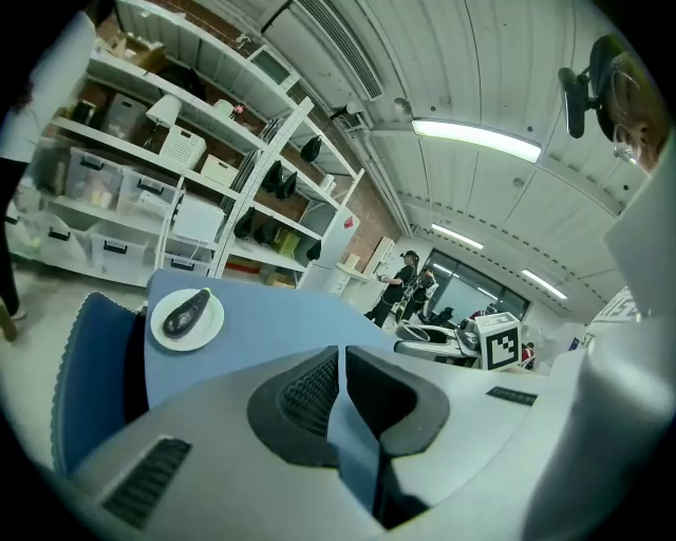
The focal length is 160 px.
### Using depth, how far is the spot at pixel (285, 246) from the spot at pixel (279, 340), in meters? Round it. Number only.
1.6

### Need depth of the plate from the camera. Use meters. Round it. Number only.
0.2

